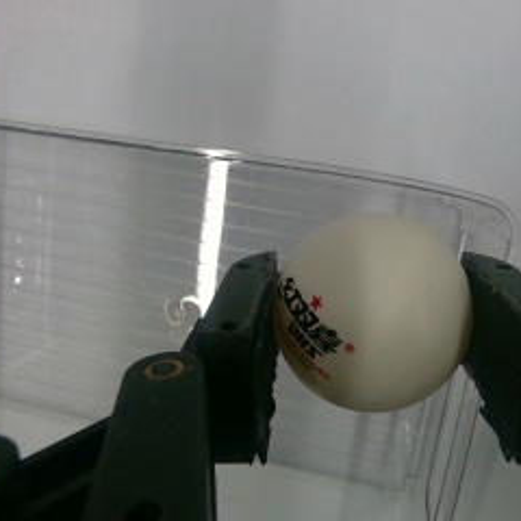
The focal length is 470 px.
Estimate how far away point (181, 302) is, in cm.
23.2
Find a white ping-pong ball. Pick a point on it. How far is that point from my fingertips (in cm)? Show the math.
Where the fingertips would meet: at (370, 287), depth ~ 11.2 cm
White ping-pong ball: at (374, 313), depth ~ 6.9 cm
Ahead = object depth - fingertip depth = 6.9 - 11.2 = -4.3 cm
Right of the fingertips ~ -0.3 cm
Down from the fingertips ~ 0.1 cm
Straight-line distance = sqrt(ahead**2 + right**2 + down**2) = sqrt((-4.3)**2 + (-0.3)**2 + 0.1**2) = 4.3 cm
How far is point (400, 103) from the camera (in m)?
0.20
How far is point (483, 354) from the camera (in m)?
0.08
